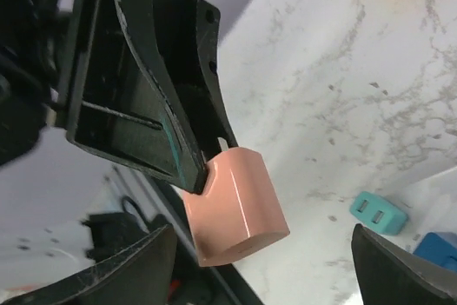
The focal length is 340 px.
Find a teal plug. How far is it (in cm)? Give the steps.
Position in the image: (378, 214)
Edges: (355, 199), (400, 229)
Span in pixels = √((400 − 355)² + (229 − 199)²) = 54 px
True span ≈ 5.1 cm
Depth = focal length × true span ÷ span in pixels = 340 × 5.1 ÷ 54 = 32.1 cm
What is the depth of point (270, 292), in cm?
43.0
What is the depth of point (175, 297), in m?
0.496
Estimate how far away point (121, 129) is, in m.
0.178
